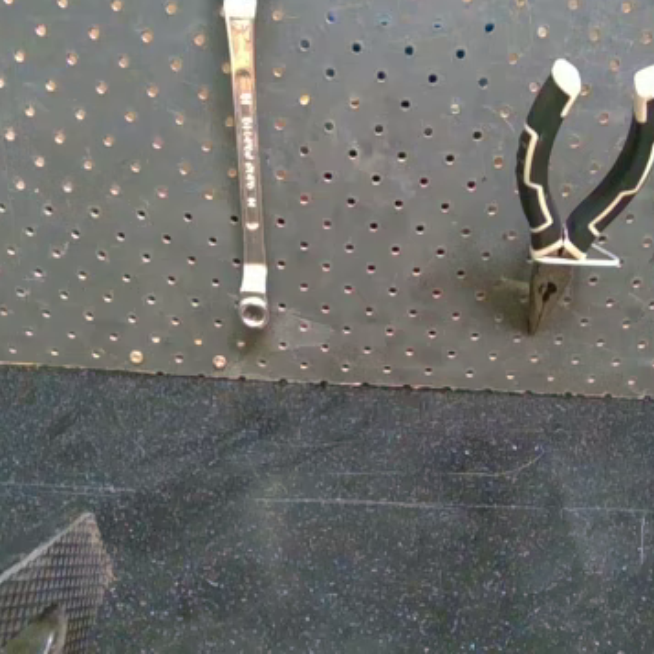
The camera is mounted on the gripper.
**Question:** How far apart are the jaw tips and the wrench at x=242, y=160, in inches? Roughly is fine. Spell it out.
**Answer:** Ten inches

